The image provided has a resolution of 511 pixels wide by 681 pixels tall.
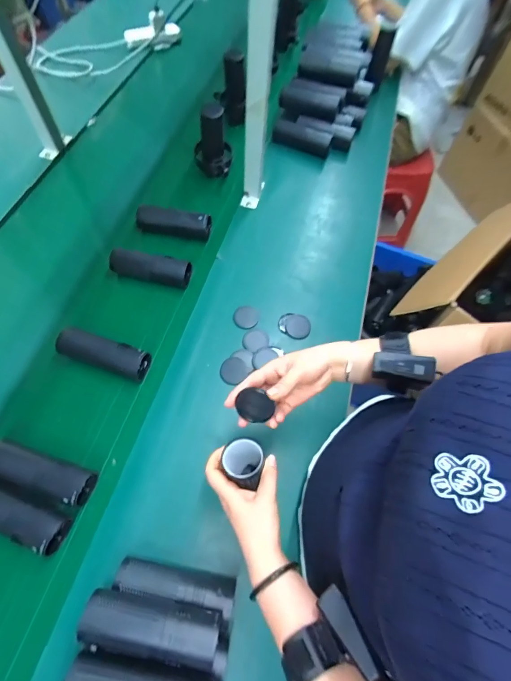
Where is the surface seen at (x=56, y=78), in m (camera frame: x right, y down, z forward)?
(-0.627, -0.826, 1.089)

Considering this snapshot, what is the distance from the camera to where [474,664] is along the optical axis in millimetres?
163

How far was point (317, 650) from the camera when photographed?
1.025 ft

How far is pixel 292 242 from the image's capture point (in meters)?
0.812

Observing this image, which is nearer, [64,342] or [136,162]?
[64,342]

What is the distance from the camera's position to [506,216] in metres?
1.072

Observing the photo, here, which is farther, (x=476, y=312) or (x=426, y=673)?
(x=476, y=312)

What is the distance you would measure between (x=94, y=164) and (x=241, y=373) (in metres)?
1.018

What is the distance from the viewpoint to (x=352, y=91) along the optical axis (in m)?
1.041

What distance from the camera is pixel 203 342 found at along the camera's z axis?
2.227ft

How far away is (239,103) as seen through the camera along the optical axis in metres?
0.904

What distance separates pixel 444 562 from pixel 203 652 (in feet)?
1.191

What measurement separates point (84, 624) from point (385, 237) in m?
1.821

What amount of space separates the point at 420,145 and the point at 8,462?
186.2 centimetres

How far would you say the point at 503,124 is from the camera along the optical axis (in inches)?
74.98

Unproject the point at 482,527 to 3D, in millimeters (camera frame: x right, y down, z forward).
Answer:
(128, 106, 195)

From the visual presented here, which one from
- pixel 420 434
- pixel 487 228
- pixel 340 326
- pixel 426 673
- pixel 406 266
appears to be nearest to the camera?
pixel 426 673

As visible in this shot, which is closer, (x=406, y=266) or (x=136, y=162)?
(x=136, y=162)

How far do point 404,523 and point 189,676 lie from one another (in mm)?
371

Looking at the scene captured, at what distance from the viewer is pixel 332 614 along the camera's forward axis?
0.317 meters

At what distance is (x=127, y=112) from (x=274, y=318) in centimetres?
94.4

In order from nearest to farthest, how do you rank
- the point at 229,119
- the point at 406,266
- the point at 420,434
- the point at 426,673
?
1. the point at 426,673
2. the point at 420,434
3. the point at 229,119
4. the point at 406,266

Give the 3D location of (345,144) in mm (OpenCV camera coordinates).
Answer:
(254, -553, 976)
